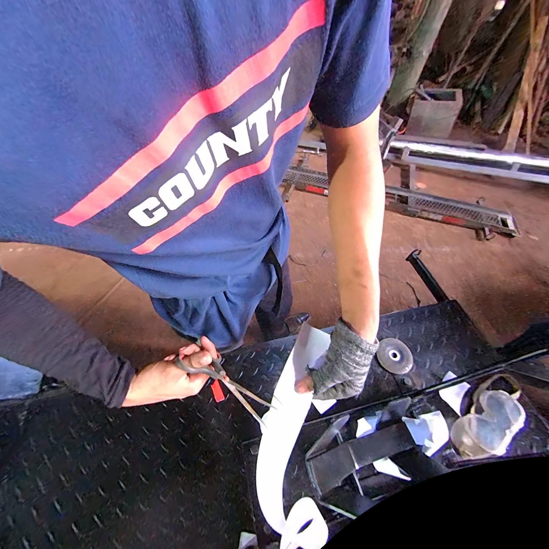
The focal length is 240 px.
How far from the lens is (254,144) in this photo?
20.5 cm

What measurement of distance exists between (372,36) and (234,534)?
75.2 cm

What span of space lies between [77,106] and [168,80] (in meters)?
0.05

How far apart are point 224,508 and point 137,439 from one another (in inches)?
9.56

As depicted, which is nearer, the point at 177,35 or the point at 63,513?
the point at 177,35

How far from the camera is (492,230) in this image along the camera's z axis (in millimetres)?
1696

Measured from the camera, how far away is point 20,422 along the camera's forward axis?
0.56 meters

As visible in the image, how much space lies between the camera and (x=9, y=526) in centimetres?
46.2

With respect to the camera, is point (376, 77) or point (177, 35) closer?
point (177, 35)

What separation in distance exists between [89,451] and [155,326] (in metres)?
0.87

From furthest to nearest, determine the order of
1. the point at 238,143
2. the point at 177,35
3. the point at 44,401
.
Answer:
the point at 44,401 > the point at 238,143 > the point at 177,35

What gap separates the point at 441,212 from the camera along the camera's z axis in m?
1.83

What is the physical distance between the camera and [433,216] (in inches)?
71.23

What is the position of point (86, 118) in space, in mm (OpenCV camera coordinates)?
(-101, -84, 130)

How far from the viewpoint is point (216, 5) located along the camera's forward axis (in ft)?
0.43

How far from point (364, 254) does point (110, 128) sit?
27.9 cm

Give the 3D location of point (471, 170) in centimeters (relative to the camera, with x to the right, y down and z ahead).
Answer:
(174.2, -92.3, 213.5)

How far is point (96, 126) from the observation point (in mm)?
134

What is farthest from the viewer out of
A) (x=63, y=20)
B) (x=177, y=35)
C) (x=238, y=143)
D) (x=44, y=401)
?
(x=44, y=401)

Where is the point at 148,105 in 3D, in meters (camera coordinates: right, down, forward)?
(-0.075, -0.100, 0.143)

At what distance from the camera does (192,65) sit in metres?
0.14

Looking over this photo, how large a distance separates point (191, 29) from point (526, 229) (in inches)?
98.74

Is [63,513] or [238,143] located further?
[63,513]
